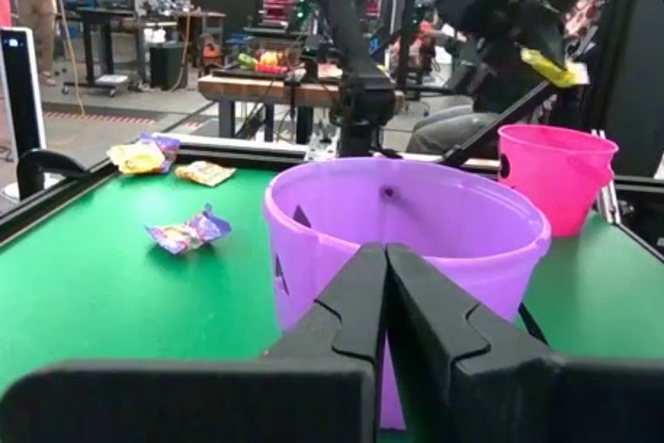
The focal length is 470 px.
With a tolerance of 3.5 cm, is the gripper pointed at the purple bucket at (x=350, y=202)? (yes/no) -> no
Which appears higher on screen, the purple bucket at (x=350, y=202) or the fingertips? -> the purple bucket at (x=350, y=202)
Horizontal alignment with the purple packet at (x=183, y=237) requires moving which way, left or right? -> left
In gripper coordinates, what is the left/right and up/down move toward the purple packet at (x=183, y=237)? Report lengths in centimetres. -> left 18.2 / down 16.4
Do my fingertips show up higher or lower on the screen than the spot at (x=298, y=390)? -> higher
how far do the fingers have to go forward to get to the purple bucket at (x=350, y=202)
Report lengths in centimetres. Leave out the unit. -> 25.5
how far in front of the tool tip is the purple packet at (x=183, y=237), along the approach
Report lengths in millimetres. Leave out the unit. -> 347
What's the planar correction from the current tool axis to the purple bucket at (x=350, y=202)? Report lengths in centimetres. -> left 0.7 / down 8.7
